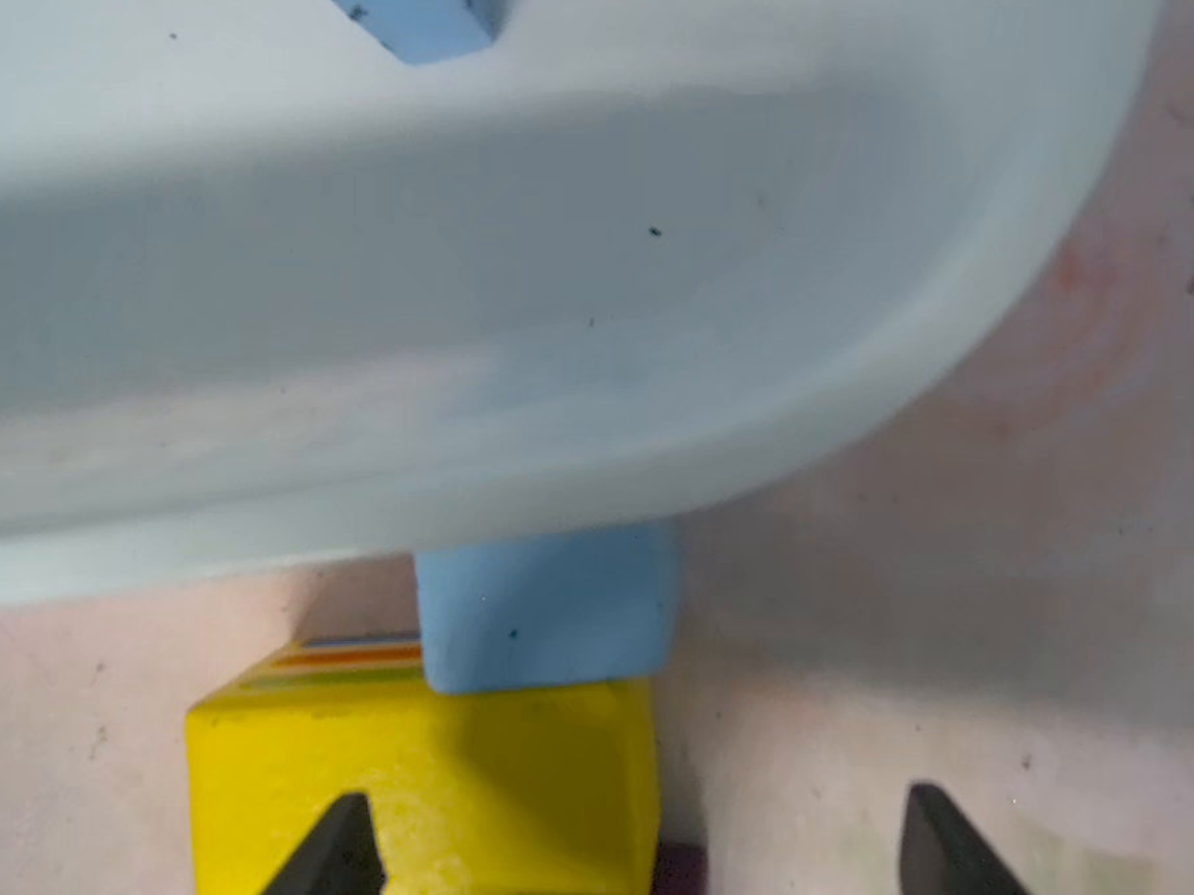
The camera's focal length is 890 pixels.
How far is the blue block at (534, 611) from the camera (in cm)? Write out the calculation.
True size ~ 3.2 cm
Edges: (420, 623), (679, 597)
Size in the image = sqrt((679 - 420)**2 + (623 - 597)**2) = 260 px
Distance = focal length * true size / size in the image = 890 * 3.2 / 260 = 11.0 cm
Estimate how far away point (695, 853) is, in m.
0.130
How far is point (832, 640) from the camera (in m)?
0.131
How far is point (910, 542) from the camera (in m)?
0.130
